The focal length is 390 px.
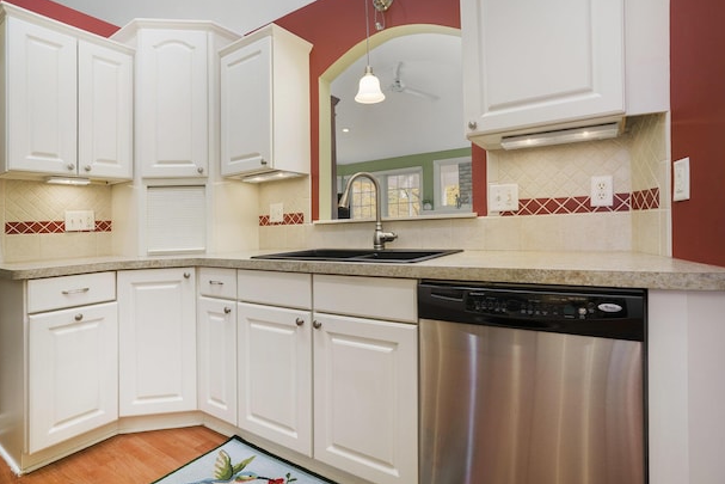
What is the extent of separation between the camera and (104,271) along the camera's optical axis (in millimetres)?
1883

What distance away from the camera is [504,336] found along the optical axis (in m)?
1.13

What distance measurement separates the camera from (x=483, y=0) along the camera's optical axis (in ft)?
5.00

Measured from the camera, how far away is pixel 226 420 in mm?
1893

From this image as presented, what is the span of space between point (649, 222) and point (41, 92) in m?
2.85

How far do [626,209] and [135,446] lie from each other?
8.23ft

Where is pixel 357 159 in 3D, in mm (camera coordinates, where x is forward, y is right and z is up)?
(3160, -41, 675)

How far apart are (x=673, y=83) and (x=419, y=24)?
124 centimetres

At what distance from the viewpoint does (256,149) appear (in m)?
2.24

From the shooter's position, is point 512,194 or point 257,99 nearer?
point 512,194

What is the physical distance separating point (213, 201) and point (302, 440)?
1.50 m

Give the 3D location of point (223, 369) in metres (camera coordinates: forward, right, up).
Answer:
(1.90, -0.69, -0.64)

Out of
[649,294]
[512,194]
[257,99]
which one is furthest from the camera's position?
[257,99]

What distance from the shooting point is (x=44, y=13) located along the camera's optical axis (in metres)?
2.18

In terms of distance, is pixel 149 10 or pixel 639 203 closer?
pixel 639 203

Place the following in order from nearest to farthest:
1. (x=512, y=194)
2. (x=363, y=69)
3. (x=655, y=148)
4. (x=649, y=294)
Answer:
1. (x=649, y=294)
2. (x=655, y=148)
3. (x=512, y=194)
4. (x=363, y=69)

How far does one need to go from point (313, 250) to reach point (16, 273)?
1.39 metres

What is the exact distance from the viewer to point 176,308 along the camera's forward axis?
2014 mm

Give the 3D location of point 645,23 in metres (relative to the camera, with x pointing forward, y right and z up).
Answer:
(1.32, 0.95, 0.73)

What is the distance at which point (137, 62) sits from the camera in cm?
227

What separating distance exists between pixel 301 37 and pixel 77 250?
6.40 feet

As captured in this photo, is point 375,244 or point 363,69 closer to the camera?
point 375,244

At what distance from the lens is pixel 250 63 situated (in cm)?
226
